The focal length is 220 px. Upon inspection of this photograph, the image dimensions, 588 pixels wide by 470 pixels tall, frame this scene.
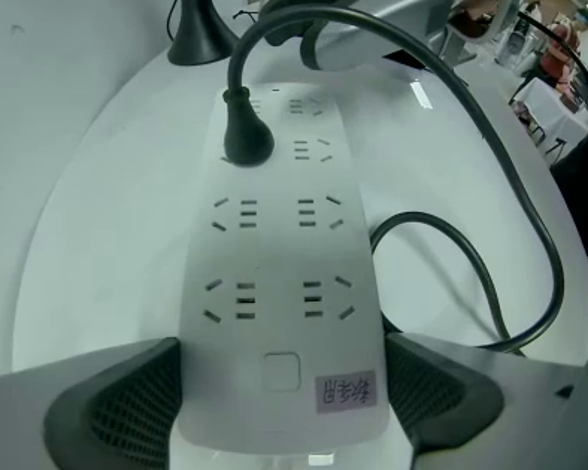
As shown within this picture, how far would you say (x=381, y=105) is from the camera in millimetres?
207

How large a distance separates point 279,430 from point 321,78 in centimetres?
29.3

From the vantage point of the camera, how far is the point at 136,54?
0.666ft

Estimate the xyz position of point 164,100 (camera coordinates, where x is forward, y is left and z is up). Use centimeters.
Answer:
(18.4, 12.7, 13.4)

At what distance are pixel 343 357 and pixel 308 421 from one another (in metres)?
0.032

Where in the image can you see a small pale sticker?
(346, 391)

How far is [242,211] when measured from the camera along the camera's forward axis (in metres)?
0.116

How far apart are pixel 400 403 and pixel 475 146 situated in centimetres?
25.9

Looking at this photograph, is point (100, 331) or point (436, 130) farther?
point (436, 130)

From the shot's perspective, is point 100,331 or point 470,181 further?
point 470,181

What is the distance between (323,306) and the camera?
9.9 centimetres

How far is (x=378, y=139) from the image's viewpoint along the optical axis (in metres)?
0.183

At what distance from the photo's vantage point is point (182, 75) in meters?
0.204

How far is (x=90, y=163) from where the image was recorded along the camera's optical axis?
0.148 m

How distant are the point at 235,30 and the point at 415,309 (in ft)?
1.347

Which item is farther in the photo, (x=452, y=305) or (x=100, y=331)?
(x=452, y=305)

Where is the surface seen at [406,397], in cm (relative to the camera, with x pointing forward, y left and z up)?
(6.9, -4.2, -6.0)

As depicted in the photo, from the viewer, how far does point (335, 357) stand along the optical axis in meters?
0.091
